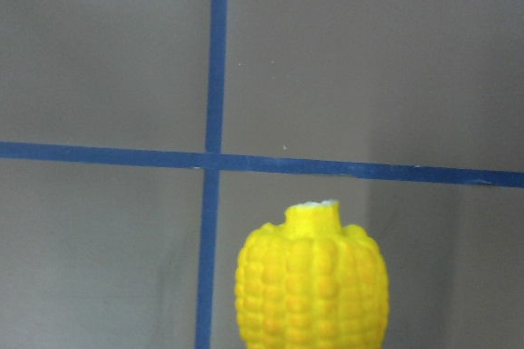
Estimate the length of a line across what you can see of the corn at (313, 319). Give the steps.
Physical size ≈ 4.7 cm
Opposite edges: (237, 319), (387, 319)
Apparent size = 387 - 237 = 150 px
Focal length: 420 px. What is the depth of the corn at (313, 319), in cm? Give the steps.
Distance from the camera = focal length × physical size / apparent size = 420 × 4.7 / 150 = 13.2 cm
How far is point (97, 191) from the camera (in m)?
0.265
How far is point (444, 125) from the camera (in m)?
0.268
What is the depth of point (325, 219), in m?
0.133
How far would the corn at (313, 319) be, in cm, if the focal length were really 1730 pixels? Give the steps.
Distance from the camera = focal length × physical size / apparent size = 1730 × 4.7 / 150 = 54.2 cm
